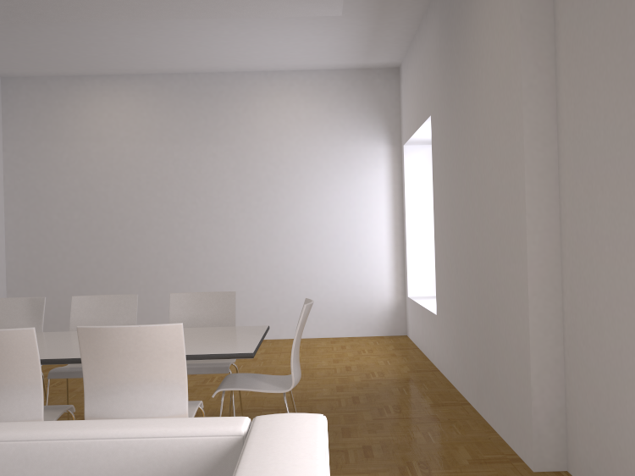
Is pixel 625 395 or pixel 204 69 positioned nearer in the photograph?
pixel 625 395

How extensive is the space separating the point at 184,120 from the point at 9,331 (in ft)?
22.1

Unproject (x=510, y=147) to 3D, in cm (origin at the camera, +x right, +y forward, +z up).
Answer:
(111, 430, 52)

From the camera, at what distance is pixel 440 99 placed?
21.8 ft

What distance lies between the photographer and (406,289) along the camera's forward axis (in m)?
9.66

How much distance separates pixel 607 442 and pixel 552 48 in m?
2.05

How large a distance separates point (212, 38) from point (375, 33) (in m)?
1.77

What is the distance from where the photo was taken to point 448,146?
6.34m

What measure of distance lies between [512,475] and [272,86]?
6.86 m

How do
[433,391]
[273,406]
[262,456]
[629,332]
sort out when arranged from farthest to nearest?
[433,391]
[273,406]
[629,332]
[262,456]

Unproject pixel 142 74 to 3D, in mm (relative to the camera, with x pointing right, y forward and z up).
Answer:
(-2276, 9807, 2123)

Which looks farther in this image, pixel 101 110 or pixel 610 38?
pixel 101 110

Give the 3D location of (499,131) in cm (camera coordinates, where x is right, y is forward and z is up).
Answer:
(111, 457, 65)

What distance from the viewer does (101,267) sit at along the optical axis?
9.80 m

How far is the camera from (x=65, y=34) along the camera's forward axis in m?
7.87

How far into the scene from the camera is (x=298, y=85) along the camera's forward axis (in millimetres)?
9798

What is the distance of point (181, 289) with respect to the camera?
980 centimetres

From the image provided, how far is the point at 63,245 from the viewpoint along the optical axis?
32.2ft

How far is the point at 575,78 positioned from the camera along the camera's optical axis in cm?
372

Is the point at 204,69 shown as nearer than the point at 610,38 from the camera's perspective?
No

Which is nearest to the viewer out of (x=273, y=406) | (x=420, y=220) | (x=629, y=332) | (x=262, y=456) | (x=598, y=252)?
(x=262, y=456)

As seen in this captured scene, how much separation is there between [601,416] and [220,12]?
4.78m

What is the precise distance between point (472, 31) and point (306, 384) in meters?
3.32
